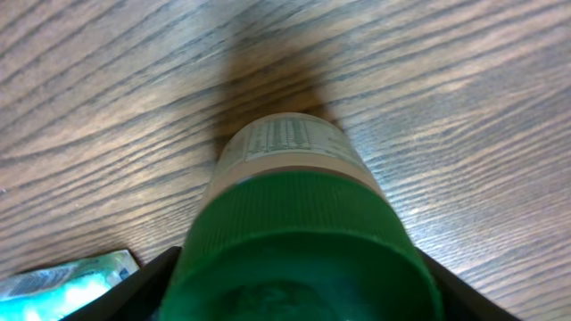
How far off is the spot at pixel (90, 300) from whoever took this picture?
~13.7 cm.
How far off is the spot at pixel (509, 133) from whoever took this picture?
~13.8 cm.
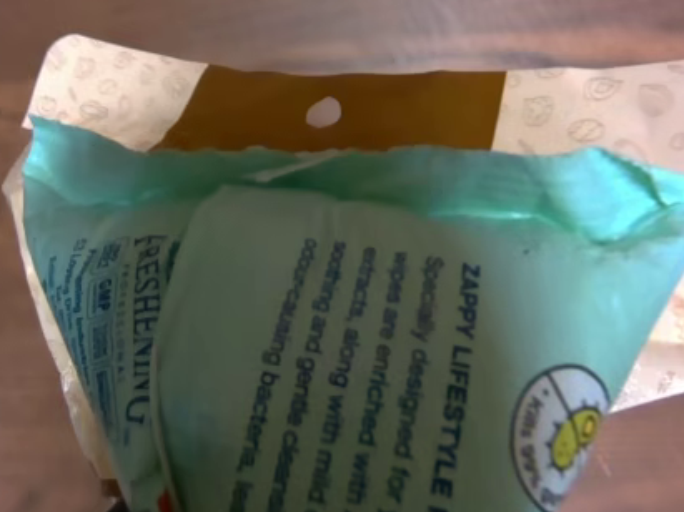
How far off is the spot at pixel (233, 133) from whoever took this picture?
~18.2 cm.
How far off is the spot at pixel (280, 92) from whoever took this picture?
~18.7 cm.
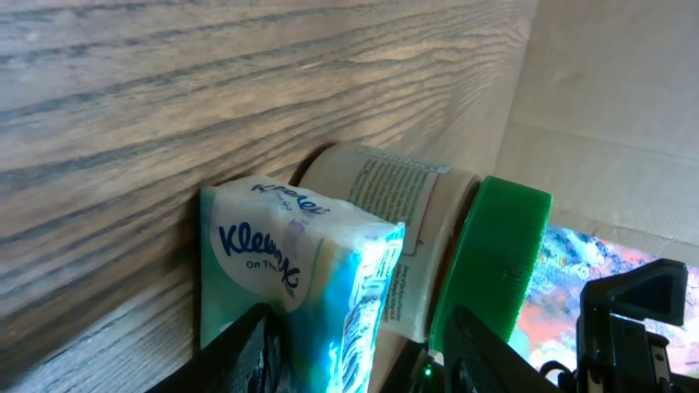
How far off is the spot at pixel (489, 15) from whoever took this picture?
~33.9 cm.
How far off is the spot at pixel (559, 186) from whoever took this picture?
~79.8 cm.
